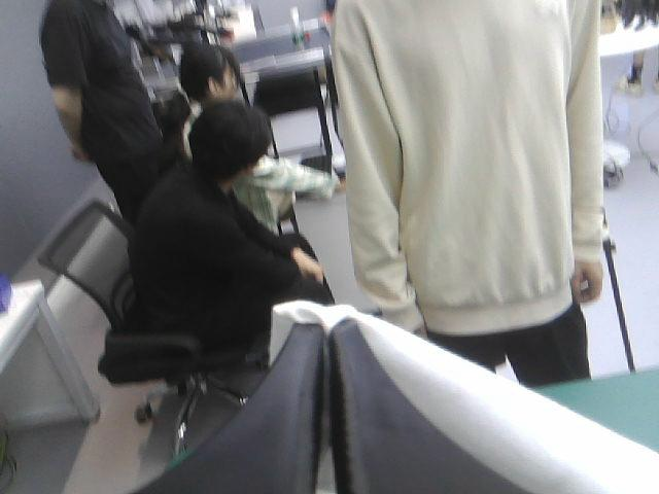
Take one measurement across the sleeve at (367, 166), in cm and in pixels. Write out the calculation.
Real size ≈ 9.6 cm
Opposite edges: (346, 169), (402, 162)
Apparent size = √((402 − 346)² + (169 − 162)²) = 56 px
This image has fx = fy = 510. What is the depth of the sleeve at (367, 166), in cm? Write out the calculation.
Distance = focal length × real size / apparent size = 510 × 9.6 / 56 = 87.4 cm
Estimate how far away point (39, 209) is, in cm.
332.5
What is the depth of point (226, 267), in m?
1.423
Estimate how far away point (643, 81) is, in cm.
301.8
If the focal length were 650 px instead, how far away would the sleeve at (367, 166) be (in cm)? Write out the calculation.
Distance = focal length × real size / apparent size = 650 × 9.6 / 56 = 111.4 cm
